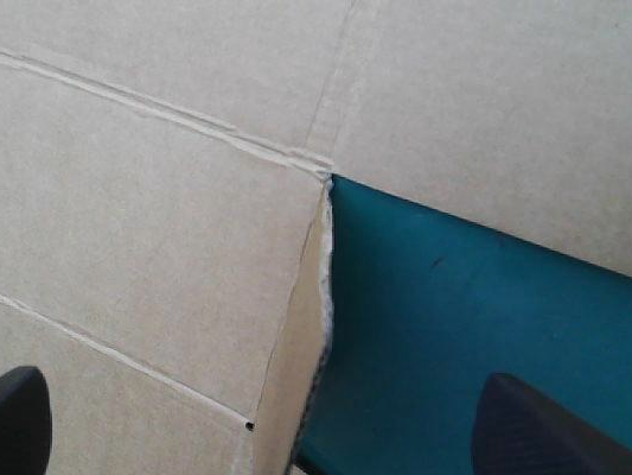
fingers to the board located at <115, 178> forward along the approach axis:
10.9 centimeters
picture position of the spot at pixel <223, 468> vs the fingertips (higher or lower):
lower
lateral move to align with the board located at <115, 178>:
left 5.4 centimeters
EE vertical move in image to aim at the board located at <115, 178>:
up
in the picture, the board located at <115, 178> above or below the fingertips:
above
